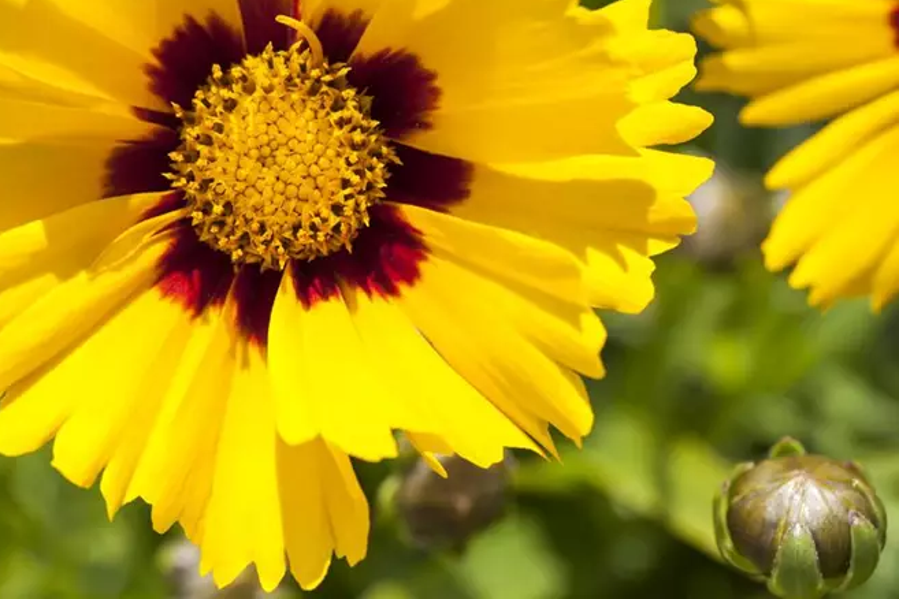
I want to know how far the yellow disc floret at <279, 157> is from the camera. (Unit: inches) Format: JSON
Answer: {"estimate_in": 5.3}
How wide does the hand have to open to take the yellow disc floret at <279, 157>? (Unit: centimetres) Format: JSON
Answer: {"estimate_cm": 1.3}
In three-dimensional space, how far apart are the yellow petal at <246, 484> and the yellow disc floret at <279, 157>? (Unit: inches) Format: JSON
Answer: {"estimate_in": 0.9}
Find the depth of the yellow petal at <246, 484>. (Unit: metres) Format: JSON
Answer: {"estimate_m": 0.124}
